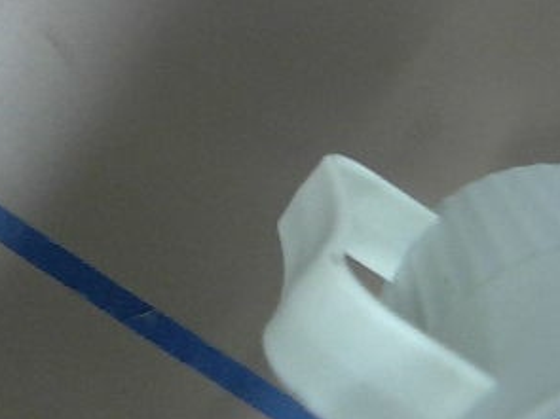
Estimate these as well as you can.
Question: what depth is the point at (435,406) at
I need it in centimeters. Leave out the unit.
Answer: 12.0

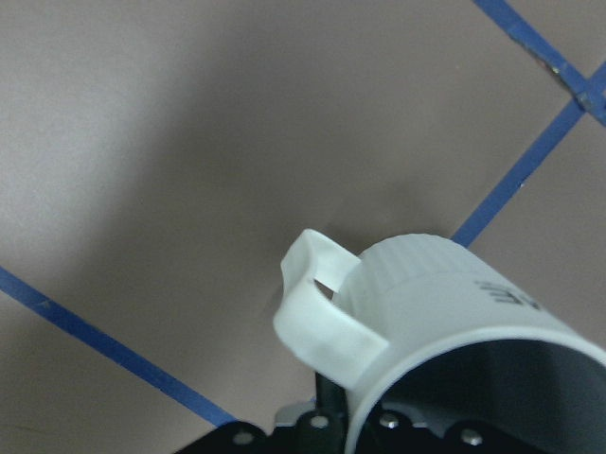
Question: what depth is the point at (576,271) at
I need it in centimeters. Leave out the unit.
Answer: 22.3

